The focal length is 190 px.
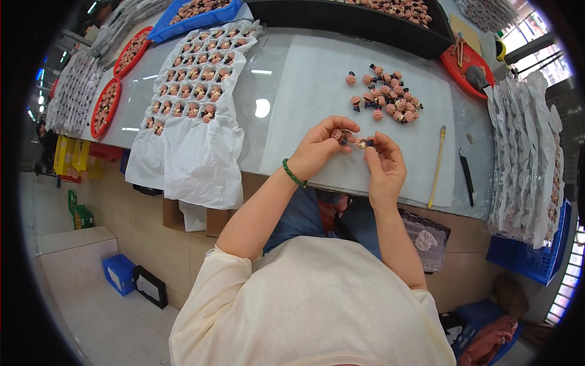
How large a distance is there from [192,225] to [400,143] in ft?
3.535

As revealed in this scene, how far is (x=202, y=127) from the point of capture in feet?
1.038

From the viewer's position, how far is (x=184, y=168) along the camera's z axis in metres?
0.286

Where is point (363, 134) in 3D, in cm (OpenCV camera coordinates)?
(10.7, -9.0, 32.9)

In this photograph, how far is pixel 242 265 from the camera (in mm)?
267

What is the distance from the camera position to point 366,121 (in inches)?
12.93

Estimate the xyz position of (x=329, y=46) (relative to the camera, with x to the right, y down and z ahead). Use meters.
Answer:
(0.053, -0.305, 0.337)

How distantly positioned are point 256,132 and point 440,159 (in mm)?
375

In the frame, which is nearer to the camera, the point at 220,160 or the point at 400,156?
the point at 400,156

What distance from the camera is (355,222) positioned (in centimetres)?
51.9

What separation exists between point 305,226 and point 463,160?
1.430 feet

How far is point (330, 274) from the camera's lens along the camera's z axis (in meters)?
0.235

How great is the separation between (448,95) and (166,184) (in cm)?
63.1

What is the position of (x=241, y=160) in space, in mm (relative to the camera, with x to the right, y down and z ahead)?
(-123, -41, 342)

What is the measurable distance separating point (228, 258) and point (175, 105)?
1.144ft

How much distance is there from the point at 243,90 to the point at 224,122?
83 mm

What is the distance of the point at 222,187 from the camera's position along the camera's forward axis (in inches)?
12.73

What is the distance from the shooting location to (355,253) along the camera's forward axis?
31.5cm

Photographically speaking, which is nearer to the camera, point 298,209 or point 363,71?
point 363,71

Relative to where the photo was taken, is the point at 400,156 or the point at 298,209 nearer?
the point at 400,156

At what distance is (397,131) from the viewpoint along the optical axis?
1.067 feet
